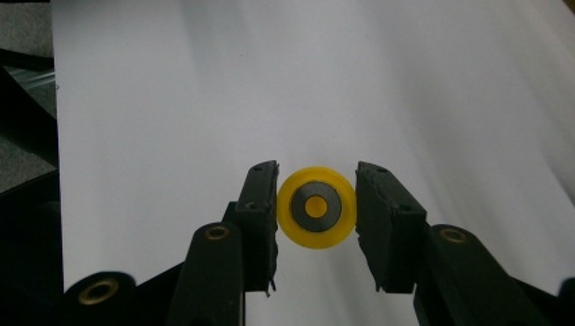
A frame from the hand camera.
**Given 6 inches, is the surface at (157, 42) nearer the camera than that?**
No

**the depth at the wheel seen at (316, 207)? I need it in inches.**
3.4 inches

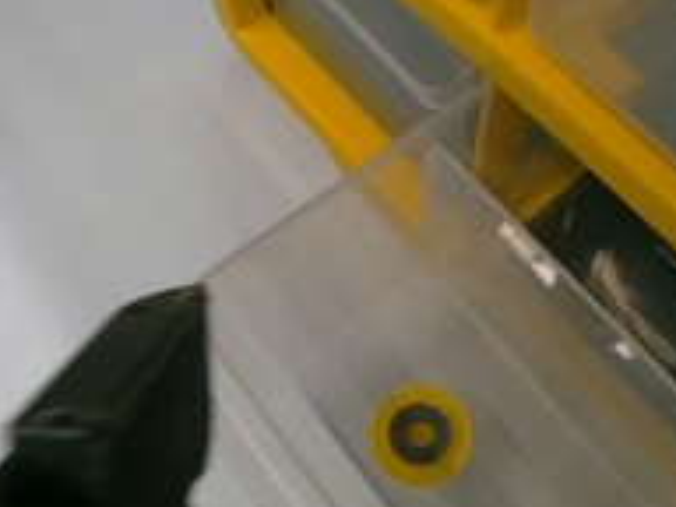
**Given 20 inches, is the surface at (427, 332) nearer the camera than that?**
Yes

**the depth at the surface at (360, 195)? I need it in inches.**
7.1 inches

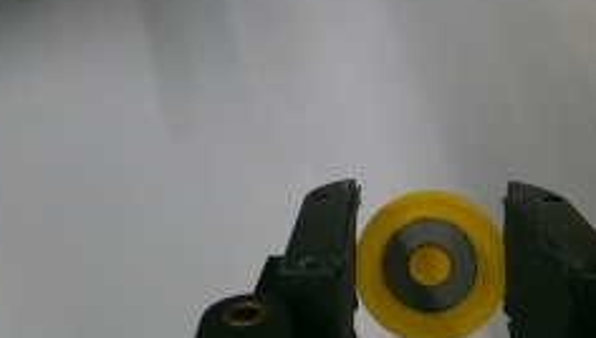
**Given 8 inches, is the wheel seen at (428, 266) nearer the camera than that?**
Yes

**the depth at the surface at (21, 198)? I need it in inches.**
10.5 inches

